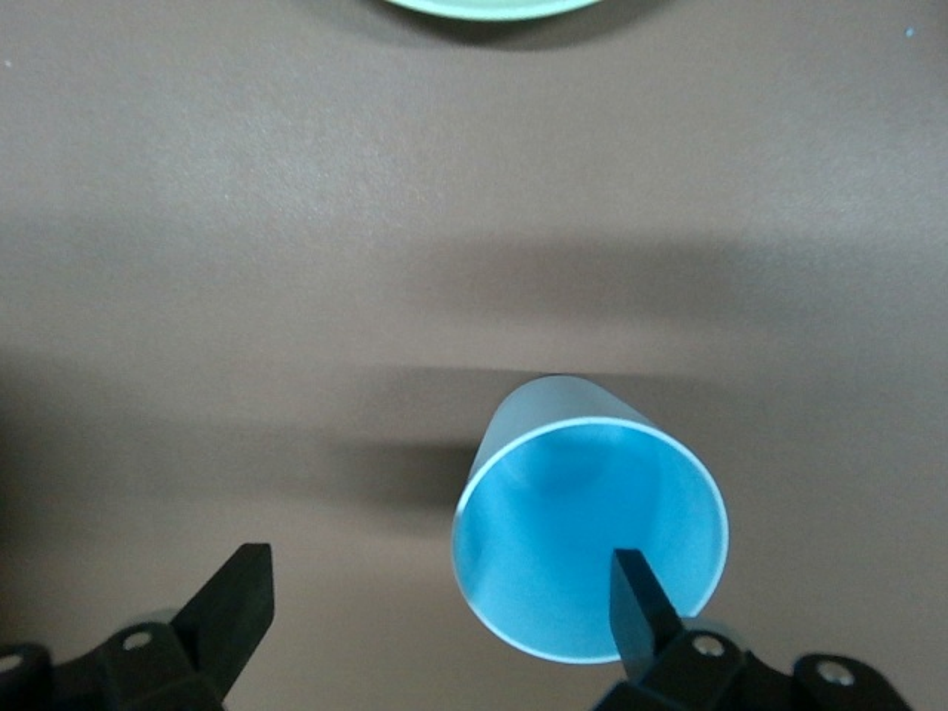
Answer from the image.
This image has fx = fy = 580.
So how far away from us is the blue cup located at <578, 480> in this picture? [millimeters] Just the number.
241
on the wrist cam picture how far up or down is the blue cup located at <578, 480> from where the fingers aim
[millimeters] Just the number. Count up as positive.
+6
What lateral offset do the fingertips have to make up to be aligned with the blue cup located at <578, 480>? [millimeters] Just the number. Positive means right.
+52
